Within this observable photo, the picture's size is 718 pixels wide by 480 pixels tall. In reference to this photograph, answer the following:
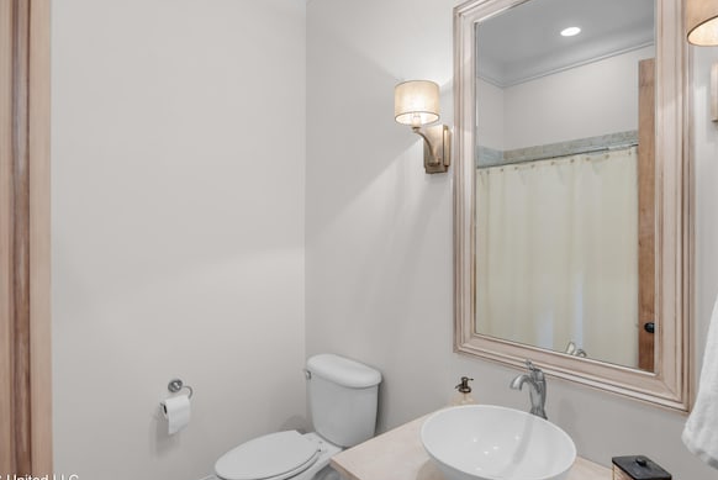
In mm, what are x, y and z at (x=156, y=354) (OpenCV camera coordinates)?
(-877, 496, 1769)

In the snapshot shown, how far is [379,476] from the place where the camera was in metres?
1.07

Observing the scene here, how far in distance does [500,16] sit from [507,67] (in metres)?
0.17

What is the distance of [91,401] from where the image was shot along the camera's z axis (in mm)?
1616

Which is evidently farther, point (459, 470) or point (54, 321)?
point (54, 321)

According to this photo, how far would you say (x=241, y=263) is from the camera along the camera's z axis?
6.60ft

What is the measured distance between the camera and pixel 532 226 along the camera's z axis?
1.34 meters

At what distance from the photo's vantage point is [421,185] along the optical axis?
1.62 metres

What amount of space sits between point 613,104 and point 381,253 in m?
1.01

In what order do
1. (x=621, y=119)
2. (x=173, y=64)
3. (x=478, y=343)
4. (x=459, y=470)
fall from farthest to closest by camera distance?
(x=173, y=64) → (x=478, y=343) → (x=621, y=119) → (x=459, y=470)

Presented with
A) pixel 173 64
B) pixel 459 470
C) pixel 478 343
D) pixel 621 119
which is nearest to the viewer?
pixel 459 470

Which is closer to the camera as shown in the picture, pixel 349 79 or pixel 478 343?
pixel 478 343

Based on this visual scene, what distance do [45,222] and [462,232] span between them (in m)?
1.20

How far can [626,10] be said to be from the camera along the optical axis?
1096mm

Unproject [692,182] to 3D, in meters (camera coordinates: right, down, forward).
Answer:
(0.80, -0.14, 0.96)

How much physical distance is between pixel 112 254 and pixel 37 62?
48.2 inches

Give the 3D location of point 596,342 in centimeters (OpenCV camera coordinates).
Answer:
(69, 30, 116)

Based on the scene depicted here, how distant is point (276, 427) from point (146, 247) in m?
1.13

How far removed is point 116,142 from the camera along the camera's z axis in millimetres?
1667

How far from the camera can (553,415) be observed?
1.23 m

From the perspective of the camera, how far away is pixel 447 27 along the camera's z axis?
1523 millimetres

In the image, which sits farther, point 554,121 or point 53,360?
point 53,360

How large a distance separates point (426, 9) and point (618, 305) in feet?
4.21
